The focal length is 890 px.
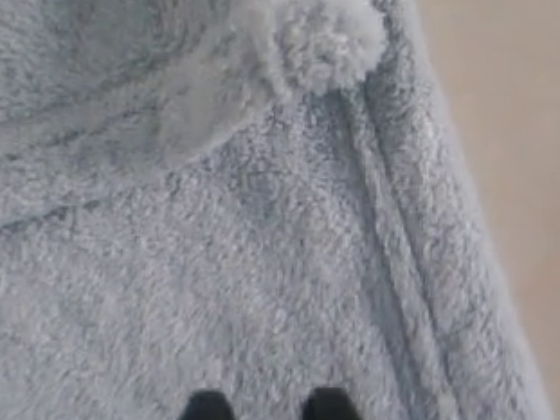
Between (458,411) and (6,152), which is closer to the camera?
(458,411)

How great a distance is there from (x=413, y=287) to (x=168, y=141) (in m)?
0.068

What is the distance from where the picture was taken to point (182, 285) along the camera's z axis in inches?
8.13

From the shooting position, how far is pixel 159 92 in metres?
0.215

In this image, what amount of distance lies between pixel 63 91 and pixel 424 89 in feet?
0.290

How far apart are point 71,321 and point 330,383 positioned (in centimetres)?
6.3

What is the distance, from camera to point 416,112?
0.659 feet

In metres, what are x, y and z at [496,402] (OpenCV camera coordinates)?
(0.046, 0.041, 0.189)

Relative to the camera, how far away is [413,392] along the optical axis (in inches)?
7.61

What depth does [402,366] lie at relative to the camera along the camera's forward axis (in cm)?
19.4

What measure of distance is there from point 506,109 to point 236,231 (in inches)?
2.64

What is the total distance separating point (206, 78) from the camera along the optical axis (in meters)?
0.213

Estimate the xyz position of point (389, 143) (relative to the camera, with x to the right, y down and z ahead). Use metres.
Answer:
(0.025, -0.015, 0.201)

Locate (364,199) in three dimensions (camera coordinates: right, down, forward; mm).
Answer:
(19, -2, 203)

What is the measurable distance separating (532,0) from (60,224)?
122mm

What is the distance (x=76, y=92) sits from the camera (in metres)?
0.220

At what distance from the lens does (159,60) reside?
21.6 cm

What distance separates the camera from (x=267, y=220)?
205 mm

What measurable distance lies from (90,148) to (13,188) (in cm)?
2.2
